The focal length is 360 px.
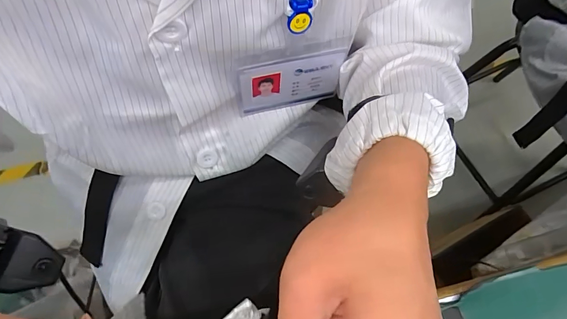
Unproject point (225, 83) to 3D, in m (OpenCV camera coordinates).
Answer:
(-0.047, -0.063, 0.294)

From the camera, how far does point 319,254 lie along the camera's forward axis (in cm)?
15.3

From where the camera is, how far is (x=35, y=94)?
0.224 meters

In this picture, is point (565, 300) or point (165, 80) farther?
point (165, 80)

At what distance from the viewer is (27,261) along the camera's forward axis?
20.5 cm

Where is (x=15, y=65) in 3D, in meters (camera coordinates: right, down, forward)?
(-0.159, -0.056, 0.212)

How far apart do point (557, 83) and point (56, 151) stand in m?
0.675

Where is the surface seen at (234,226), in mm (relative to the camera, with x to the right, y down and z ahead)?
(-48, 65, 349)

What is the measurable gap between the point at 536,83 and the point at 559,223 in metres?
0.222

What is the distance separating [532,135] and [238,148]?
1.652ft

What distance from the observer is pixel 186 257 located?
329 millimetres

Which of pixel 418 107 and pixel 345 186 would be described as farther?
pixel 345 186

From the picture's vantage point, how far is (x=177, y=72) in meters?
0.264

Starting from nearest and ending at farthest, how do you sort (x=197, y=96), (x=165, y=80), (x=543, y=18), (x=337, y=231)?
(x=337, y=231) < (x=165, y=80) < (x=197, y=96) < (x=543, y=18)

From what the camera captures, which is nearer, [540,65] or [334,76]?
[334,76]

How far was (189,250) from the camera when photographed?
1.088 feet

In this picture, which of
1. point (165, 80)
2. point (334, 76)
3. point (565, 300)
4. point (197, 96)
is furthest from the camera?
point (334, 76)

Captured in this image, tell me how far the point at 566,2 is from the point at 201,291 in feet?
1.838

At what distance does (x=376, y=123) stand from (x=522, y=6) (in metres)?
0.573

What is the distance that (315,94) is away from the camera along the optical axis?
0.347 metres

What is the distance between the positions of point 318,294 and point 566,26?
1.819ft

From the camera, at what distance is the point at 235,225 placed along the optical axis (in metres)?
0.349

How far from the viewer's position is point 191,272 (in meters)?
0.325
